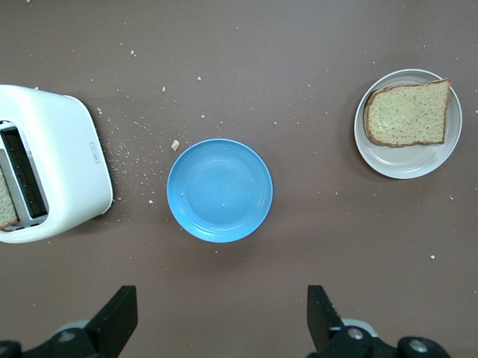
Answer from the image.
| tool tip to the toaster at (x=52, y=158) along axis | 251 mm |
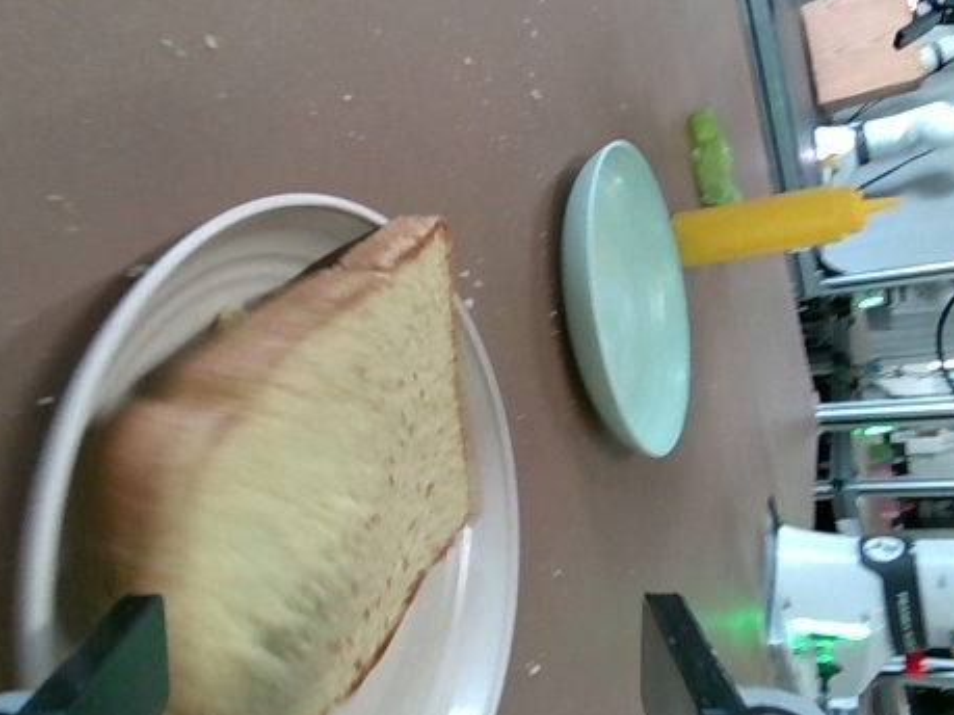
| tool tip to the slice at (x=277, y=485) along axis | 36 mm |
